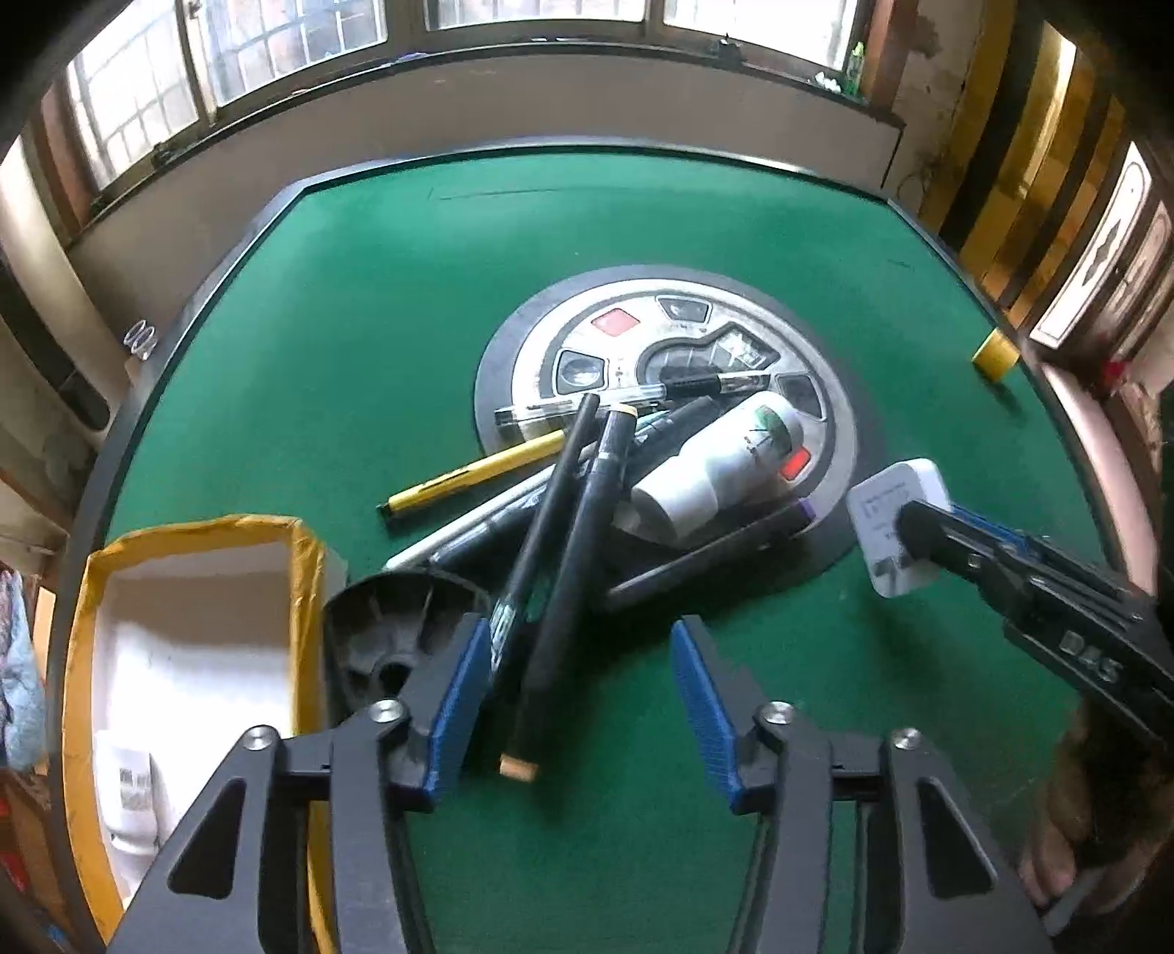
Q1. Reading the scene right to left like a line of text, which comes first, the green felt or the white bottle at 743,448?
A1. the white bottle

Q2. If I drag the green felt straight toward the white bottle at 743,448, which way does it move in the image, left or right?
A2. right

